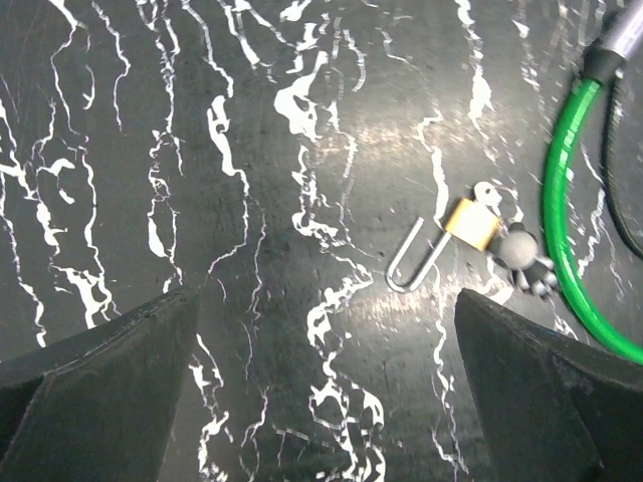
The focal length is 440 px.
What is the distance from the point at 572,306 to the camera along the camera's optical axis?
306 millimetres

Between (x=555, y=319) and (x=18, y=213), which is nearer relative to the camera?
(x=18, y=213)

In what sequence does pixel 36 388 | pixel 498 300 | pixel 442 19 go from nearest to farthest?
1. pixel 36 388
2. pixel 442 19
3. pixel 498 300

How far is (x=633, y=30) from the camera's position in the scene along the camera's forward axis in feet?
0.900

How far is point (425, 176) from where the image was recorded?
0.981 feet

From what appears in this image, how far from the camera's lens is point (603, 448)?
68 mm

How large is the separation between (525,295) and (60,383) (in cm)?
30.5

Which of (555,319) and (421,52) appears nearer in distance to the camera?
(421,52)

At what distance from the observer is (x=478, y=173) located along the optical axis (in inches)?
11.81

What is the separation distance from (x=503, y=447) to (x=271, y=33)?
10.69 inches

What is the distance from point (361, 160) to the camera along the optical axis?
296mm

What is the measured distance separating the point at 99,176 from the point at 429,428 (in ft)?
0.960

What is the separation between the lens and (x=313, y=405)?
0.313 meters

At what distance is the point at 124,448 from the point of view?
0.323ft

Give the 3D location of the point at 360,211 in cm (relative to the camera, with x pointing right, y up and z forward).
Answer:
(2.7, 2.0, 30.0)

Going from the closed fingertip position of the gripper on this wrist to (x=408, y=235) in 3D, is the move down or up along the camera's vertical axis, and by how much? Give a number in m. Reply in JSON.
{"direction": "up", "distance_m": 0.023}

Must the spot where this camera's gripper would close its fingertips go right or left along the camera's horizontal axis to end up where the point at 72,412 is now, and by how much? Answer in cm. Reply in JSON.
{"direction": "left", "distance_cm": 4.7}

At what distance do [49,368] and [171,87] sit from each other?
248 mm

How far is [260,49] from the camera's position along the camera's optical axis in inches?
11.30

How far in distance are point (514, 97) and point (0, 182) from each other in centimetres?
35.1

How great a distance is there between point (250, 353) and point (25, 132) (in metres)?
0.210

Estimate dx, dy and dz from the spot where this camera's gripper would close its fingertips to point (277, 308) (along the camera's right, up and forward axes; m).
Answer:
(-0.032, -0.028, 0.156)

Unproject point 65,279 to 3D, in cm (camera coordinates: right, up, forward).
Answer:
(-17.4, -2.6, 29.8)

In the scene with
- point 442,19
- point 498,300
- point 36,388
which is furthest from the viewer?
point 498,300

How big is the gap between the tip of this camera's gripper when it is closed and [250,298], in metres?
0.164

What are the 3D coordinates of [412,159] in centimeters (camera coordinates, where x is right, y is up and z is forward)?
(6.3, 5.6, 29.7)
